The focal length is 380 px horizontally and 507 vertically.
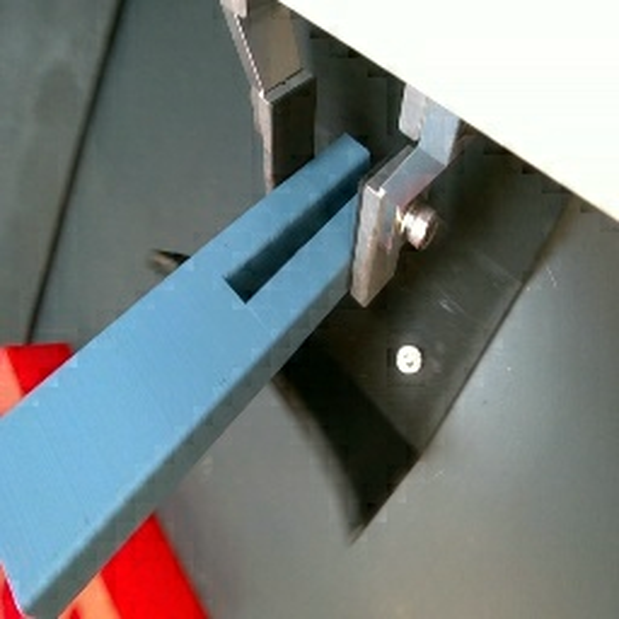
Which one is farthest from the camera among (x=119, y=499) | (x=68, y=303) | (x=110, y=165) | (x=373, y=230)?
(x=68, y=303)

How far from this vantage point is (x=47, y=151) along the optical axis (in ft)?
1.055

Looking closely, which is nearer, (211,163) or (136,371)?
(136,371)

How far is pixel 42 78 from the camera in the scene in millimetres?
303

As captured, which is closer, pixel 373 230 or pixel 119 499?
pixel 119 499

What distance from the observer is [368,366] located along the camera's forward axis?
18.6cm

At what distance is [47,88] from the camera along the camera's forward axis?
30.5 centimetres

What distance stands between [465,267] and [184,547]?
23.0 cm

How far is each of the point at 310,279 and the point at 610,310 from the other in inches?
4.58

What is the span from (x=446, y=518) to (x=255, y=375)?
0.113 m

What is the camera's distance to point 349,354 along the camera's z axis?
19.2cm

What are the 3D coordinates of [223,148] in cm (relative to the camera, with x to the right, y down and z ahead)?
(-5.1, -8.0, 24.7)

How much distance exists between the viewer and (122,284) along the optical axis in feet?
0.991

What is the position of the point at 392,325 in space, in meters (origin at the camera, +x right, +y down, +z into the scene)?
(0.043, 0.005, 0.181)

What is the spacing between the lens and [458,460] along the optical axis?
6.78 inches

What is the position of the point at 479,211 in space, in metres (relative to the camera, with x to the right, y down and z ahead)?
(0.075, -0.032, 0.160)

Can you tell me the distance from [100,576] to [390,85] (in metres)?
0.268

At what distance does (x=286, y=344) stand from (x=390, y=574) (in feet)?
0.392

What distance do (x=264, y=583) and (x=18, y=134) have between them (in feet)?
1.081

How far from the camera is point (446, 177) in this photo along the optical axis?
0.543 ft

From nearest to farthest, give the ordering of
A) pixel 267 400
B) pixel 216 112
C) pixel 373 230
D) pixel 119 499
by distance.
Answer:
pixel 119 499 < pixel 373 230 < pixel 267 400 < pixel 216 112

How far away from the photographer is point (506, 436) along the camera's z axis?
16.2 centimetres

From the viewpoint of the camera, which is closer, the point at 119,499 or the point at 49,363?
the point at 119,499
